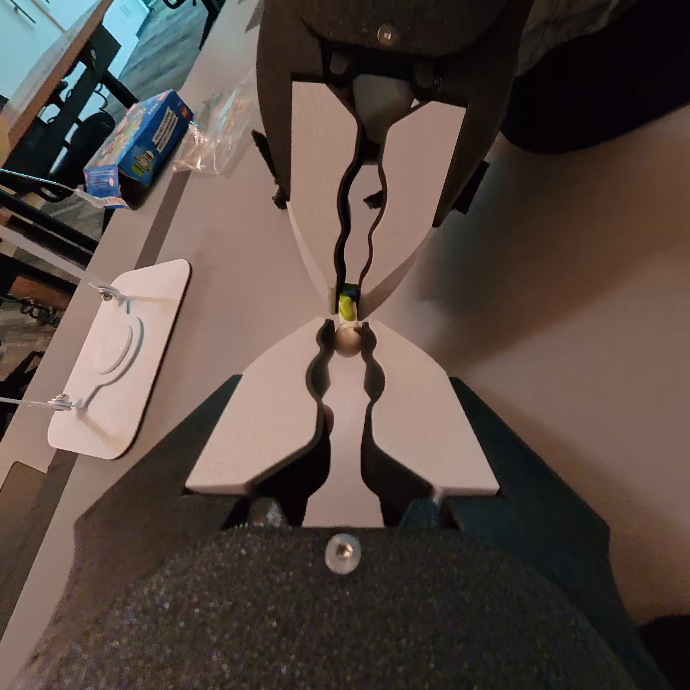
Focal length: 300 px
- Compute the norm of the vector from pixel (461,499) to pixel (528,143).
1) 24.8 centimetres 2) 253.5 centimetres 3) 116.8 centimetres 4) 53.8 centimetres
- 1
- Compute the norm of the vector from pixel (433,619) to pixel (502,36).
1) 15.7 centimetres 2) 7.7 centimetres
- 1
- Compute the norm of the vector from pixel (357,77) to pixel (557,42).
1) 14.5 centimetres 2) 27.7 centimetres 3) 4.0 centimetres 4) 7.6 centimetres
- 1
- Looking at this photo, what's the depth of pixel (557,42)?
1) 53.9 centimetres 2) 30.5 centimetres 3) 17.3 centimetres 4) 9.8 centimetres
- 3
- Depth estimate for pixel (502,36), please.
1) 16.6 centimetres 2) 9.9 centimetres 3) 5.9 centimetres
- 2
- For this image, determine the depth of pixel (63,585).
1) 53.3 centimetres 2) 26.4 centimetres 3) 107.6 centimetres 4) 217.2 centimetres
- 2
